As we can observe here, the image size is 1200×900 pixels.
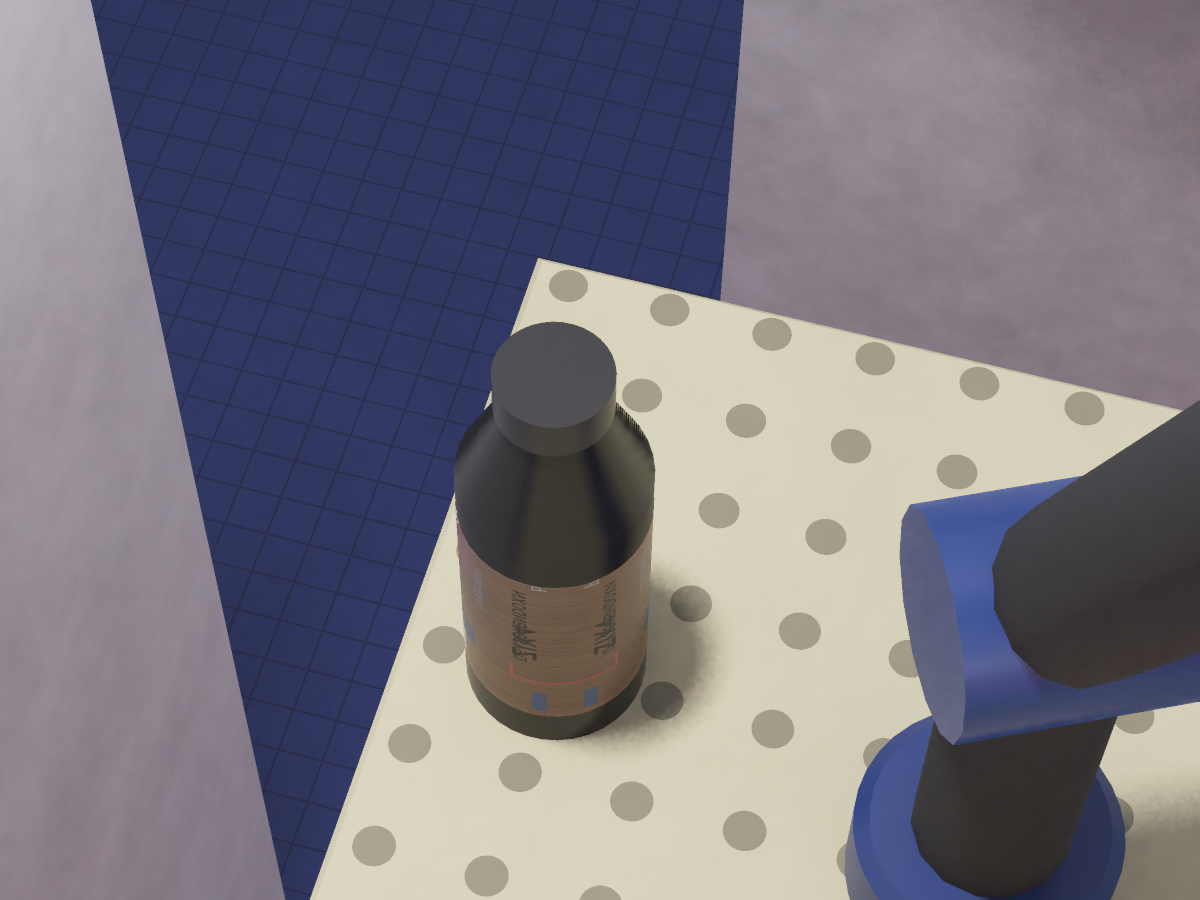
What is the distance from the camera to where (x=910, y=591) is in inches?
26.21

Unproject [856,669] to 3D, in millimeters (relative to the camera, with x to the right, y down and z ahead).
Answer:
(72, 62, 818)

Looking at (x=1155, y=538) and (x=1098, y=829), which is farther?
(x=1098, y=829)

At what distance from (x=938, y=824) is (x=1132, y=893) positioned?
0.277 feet

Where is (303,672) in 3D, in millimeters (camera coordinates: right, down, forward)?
(-187, 140, 1837)

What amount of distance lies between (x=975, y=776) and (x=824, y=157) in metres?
0.744

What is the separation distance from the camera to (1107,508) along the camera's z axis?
52.9cm

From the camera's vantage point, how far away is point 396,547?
1.884 metres

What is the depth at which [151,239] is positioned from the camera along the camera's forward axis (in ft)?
6.588

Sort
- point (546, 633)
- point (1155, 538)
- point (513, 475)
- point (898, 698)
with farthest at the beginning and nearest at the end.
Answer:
point (898, 698) > point (546, 633) > point (513, 475) > point (1155, 538)

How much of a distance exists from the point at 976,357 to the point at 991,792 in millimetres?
831

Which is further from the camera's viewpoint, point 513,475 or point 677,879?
point 677,879

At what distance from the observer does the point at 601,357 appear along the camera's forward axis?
69.4 cm

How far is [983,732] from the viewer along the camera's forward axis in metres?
0.639

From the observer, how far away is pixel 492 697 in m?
0.798

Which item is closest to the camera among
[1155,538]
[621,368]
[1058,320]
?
[1155,538]

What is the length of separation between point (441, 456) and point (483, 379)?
66 millimetres

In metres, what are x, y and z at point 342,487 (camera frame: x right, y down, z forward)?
(-0.169, 0.025, 1.907)

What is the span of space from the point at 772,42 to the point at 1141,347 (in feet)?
0.868

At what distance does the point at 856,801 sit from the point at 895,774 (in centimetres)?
1.2

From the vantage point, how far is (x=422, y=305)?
78.02 inches

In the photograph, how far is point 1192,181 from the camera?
4.404 feet

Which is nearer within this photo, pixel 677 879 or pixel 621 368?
pixel 677 879
